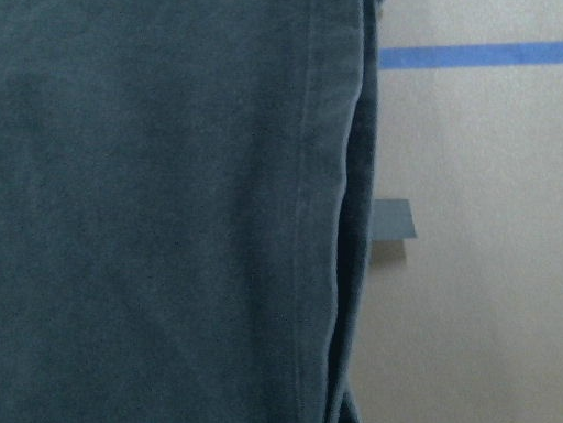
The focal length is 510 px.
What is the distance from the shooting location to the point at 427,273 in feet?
0.624

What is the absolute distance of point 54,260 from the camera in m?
0.213

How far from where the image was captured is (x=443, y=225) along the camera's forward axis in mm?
194

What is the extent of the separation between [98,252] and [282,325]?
84 mm

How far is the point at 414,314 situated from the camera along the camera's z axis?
0.187m

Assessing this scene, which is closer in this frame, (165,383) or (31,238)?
(165,383)

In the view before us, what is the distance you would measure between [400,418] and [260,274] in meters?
0.073

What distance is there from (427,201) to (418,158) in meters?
0.018

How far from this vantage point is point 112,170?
0.728 ft

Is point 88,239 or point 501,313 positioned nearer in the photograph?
point 501,313

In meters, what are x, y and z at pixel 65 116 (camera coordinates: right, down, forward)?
(-0.098, -0.043, 0.230)

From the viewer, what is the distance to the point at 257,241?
0.202 meters

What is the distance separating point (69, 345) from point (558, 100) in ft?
0.706

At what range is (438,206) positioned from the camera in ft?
0.644

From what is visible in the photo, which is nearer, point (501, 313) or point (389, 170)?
point (501, 313)

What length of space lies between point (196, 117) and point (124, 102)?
0.117ft

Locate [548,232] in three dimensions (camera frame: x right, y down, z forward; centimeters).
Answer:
(9.8, 0.8, 18.7)

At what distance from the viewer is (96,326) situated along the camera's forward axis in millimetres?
203

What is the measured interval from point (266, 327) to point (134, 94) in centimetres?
12.2

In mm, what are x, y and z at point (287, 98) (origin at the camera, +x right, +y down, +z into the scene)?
(3, -49, 223)

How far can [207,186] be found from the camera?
21.3 cm
